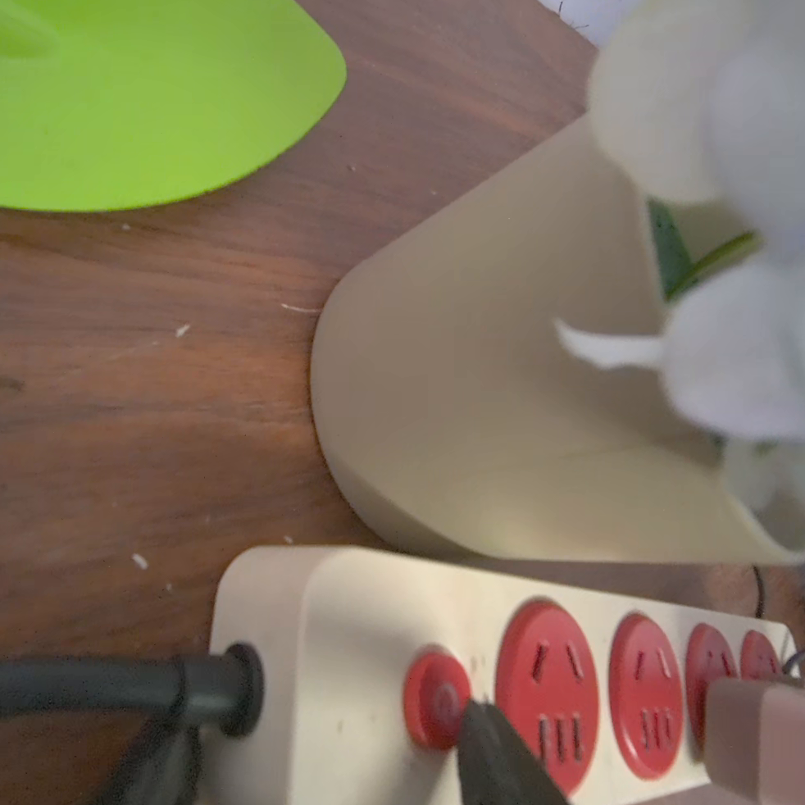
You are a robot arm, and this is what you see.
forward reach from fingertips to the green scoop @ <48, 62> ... 0.058 m
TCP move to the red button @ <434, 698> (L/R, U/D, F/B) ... 0.019 m to the right, 0.001 m up, 0.000 m back
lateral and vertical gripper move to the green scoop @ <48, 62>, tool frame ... 0.053 m to the left, 0.092 m up
